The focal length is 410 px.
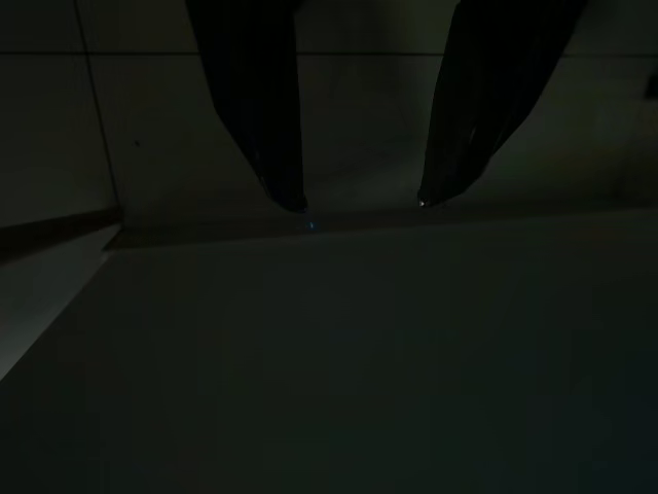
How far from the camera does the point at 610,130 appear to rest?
2.674ft

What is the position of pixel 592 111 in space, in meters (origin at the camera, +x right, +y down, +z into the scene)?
(0.525, -0.284, 0.799)

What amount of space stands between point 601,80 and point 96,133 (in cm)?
92.5

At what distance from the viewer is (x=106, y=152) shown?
2.113 ft

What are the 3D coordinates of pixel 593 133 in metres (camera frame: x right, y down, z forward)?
(0.535, -0.245, 0.812)

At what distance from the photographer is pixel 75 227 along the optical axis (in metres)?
0.57

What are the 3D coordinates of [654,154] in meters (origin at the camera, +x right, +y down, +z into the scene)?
(0.652, -0.200, 0.805)

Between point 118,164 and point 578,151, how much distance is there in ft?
2.84

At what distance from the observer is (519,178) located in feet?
2.67

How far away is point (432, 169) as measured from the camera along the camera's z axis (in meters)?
0.10

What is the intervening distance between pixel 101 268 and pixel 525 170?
2.544 ft

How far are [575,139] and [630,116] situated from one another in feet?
0.41

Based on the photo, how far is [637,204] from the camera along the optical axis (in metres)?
0.83

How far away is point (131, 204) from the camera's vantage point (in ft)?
2.25

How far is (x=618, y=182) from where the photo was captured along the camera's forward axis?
0.85 metres

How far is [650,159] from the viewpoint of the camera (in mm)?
812
